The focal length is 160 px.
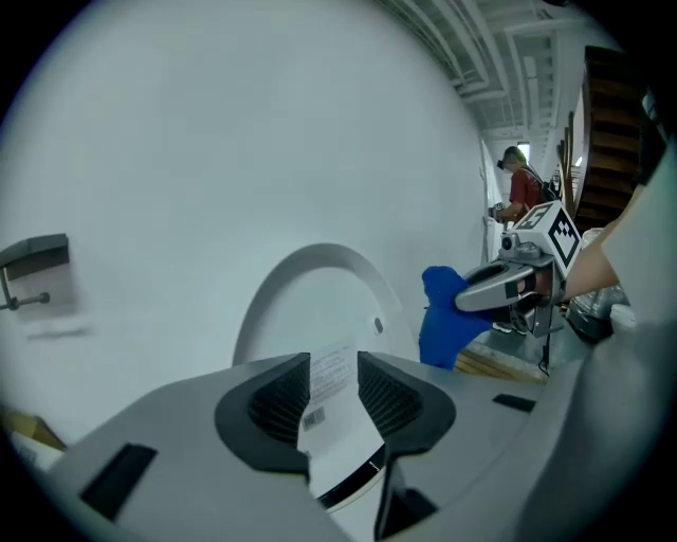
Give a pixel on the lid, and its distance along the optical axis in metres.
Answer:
[317,296], 0.277 metres

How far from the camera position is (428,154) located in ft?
1.809

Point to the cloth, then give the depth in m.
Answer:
(444, 319), 0.175 m

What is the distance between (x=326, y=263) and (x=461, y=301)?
0.215m

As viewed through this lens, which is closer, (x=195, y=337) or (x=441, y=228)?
(x=195, y=337)

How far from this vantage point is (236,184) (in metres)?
0.230

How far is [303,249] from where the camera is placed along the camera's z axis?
0.227 meters

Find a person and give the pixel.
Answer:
(523, 192)

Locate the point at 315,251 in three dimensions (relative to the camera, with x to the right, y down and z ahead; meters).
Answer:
(-0.035, -0.032, 0.252)

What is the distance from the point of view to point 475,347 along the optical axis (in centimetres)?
96.5

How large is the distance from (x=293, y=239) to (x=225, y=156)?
200mm

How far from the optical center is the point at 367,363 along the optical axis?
9.0cm

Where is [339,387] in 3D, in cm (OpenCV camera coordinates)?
(0.2, 24.2, 28.9)

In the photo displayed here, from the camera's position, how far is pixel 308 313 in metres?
0.264

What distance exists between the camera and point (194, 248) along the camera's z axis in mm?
210

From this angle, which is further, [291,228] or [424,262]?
[424,262]

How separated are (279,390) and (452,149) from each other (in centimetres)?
126.2

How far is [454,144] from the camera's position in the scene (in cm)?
73.4

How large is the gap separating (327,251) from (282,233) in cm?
9.9
